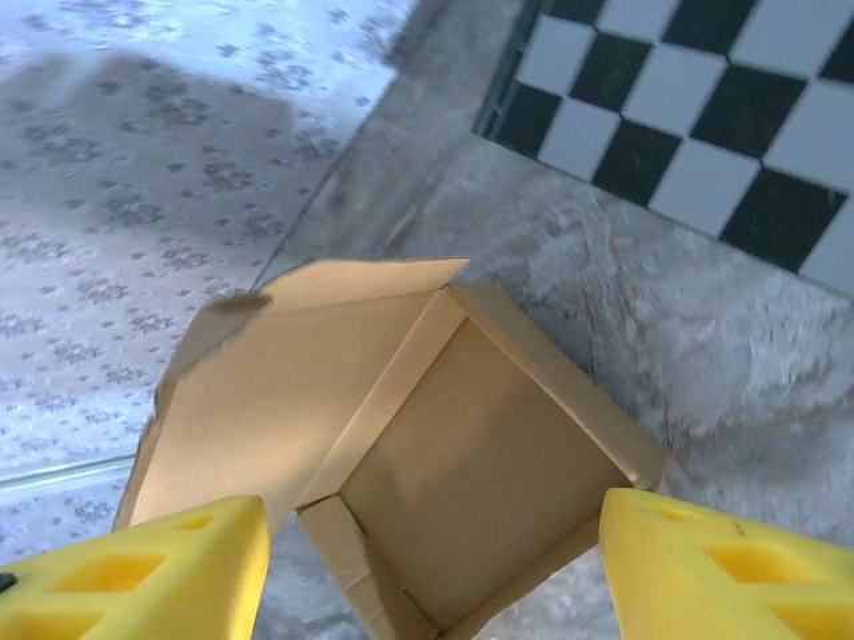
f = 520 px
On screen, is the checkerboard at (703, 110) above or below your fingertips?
In the shot, the checkerboard at (703, 110) is above the fingertips.
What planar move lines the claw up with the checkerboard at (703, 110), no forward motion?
0.141 meters right and 0.057 meters up, roughly.
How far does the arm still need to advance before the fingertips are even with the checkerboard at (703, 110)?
The checkerboard at (703, 110) is 0.216 meters ahead.
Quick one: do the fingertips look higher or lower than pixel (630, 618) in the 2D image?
In the 2D image, the fingertips appear higher than pixel (630, 618).
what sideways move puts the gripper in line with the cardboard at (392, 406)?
Best guess: 0.029 meters left.
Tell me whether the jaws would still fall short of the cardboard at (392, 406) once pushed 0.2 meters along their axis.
yes
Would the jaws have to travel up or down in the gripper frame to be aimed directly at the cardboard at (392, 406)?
It's down.
